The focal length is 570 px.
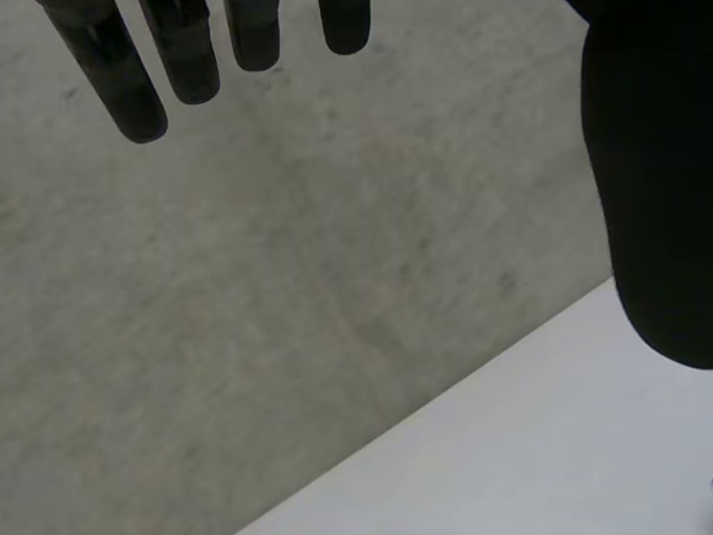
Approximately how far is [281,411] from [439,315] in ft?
0.718

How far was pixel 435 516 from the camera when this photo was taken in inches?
17.14

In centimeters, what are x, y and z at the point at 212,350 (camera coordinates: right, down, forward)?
(-15.6, 8.9, 61.6)

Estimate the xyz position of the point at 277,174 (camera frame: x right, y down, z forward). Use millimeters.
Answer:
(-90, -105, 647)

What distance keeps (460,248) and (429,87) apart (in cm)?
20.4

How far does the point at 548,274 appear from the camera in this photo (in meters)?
0.739

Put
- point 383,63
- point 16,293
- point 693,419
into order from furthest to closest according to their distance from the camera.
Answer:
point 383,63 > point 16,293 > point 693,419

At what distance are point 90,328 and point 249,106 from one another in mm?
294

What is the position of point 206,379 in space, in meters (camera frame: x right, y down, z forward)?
(-0.161, 0.120, 0.612)

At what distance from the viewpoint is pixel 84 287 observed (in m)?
0.583

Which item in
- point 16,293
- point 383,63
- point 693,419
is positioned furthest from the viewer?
point 383,63

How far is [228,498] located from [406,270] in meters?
0.323

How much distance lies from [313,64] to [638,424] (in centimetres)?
50.4

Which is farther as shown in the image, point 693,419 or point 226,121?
point 226,121

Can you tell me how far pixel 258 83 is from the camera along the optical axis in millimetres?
647

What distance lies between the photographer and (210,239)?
622 millimetres

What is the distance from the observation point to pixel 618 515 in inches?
13.19

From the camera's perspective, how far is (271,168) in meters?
0.645

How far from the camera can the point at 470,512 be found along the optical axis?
0.415 m

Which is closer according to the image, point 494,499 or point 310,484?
point 494,499

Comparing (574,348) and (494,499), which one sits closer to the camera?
(494,499)

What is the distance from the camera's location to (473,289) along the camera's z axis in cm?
70.8

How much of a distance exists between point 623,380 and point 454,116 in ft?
1.260
